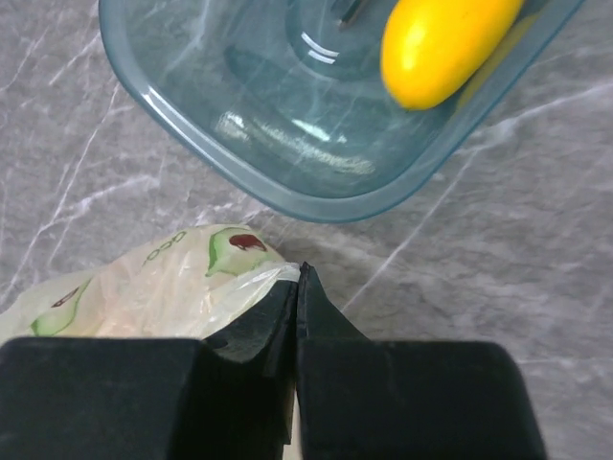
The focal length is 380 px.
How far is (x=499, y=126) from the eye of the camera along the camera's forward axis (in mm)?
263

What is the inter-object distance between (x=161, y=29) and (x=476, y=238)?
1.070 feet

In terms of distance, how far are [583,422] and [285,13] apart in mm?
373

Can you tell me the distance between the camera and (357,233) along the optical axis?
0.965 feet

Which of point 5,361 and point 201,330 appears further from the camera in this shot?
point 201,330

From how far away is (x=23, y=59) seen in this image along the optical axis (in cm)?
39.0

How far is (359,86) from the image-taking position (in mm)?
288

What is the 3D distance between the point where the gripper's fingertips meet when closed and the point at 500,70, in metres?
0.156

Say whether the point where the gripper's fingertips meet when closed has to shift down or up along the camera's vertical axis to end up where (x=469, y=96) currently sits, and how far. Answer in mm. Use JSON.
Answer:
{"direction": "up", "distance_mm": 93}

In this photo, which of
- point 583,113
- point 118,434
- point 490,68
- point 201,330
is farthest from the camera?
point 583,113

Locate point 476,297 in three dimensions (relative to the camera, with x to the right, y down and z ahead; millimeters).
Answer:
(117, 50, 271)

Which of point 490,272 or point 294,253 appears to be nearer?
point 490,272

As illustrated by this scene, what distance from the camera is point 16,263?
1.324 feet

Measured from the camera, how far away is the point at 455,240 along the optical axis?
0.274 meters

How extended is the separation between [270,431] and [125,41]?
0.876 feet

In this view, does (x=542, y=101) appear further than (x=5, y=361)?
Yes

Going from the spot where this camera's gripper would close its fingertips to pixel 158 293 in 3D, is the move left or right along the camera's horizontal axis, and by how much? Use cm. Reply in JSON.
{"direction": "left", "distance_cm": 8.8}

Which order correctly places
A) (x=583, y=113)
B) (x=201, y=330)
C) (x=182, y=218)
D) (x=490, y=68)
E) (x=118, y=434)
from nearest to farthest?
(x=118, y=434), (x=201, y=330), (x=490, y=68), (x=583, y=113), (x=182, y=218)

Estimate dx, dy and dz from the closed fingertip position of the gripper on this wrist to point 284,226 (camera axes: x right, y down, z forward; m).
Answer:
(-0.019, -0.020, 0.162)

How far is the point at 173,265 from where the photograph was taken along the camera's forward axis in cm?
23.1

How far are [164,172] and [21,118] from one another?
191 millimetres

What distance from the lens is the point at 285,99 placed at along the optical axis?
0.307 metres

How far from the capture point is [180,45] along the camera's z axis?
0.335 metres

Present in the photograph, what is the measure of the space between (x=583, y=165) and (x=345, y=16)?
0.654 feet

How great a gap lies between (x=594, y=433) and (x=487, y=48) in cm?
26.4

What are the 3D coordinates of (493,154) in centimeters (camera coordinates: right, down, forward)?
(12.7, -5.2, 26.5)

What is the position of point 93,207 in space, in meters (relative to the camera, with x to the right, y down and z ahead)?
(-0.219, -0.021, 0.370)
